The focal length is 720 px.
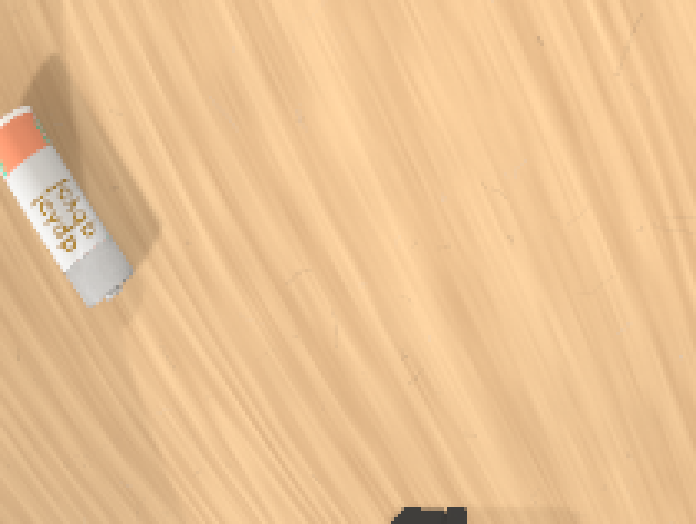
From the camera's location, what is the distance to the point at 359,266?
161mm

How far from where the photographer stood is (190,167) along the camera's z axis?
0.164 meters

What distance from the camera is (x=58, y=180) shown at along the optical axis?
16.3 cm

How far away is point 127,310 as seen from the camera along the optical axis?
0.596 ft

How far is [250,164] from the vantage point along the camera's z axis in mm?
160

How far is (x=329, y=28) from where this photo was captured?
145 millimetres

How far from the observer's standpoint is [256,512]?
19.4 cm

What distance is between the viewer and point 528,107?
0.140 metres

